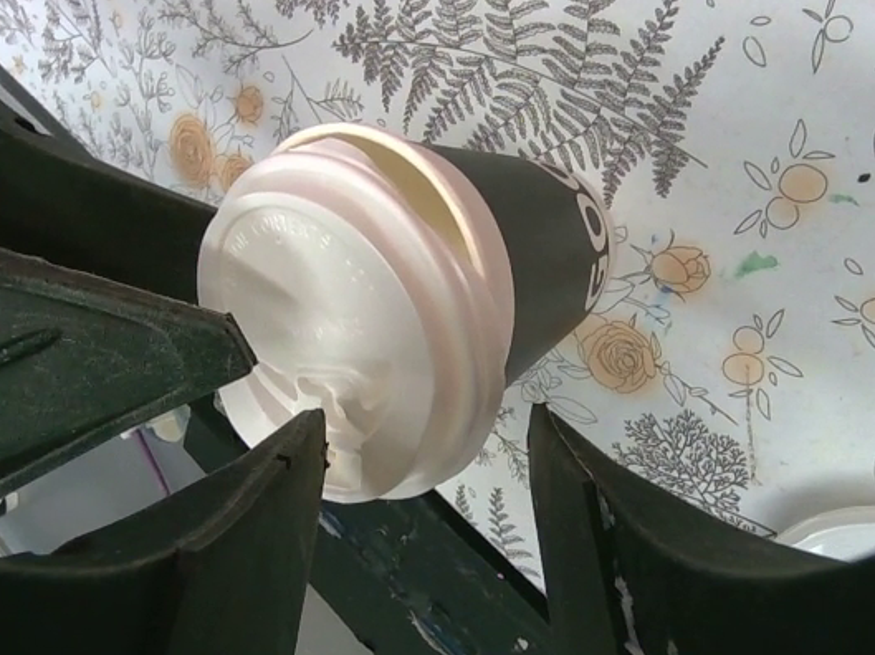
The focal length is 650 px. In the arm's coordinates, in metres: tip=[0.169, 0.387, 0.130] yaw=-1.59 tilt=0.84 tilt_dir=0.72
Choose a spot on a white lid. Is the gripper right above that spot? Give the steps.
White lid: pixel (353, 305)
Where the gripper would land: (426, 424)
Error right in the picture ≈ -0.014 m
Error up in the picture ≈ 0.028 m
Picture right, in the arm's axes = (cos(yaw), sin(yaw)) = (cos(-1.59), sin(-1.59)) = (-0.019, -1.000)
Picture up, in the arm's axes = (-sin(yaw), cos(yaw)) = (1.000, -0.019)
Move = error right * picture right + error up * picture up = -0.014 * (-0.019, -1.000) + 0.028 * (1.000, -0.019) = (0.028, 0.013) m
Goal = tip + move = (0.169, 0.387) + (0.028, 0.013) = (0.197, 0.400) m
Length of the move = sqrt(0.028^2 + 0.013^2) = 0.031 m
Lined up (within 0.02 m)? 0.031 >= 0.02, so no
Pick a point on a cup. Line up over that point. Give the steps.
Cup: pixel (396, 277)
Where the gripper would land: (426, 424)
Error right in the picture ≈ 0.000 m
Error up in the picture ≈ 0.036 m
Picture right, in the arm's axes = (cos(yaw), sin(yaw)) = (cos(-1.59), sin(-1.59)) = (-0.019, -1.000)
Picture up, in the arm's axes = (-sin(yaw), cos(yaw)) = (1.000, -0.019)
Move = error right * picture right + error up * picture up = 0.000 * (-0.019, -1.000) + 0.036 * (1.000, -0.019) = (0.036, -0.001) m
Goal = tip + move = (0.169, 0.387) + (0.036, -0.001) = (0.205, 0.386) m
Length of the move = sqrt(0.036^2 + (-0.001)^2) = 0.036 m
Lined up already (within 0.02 m)? 0.036 >= 0.02, so no
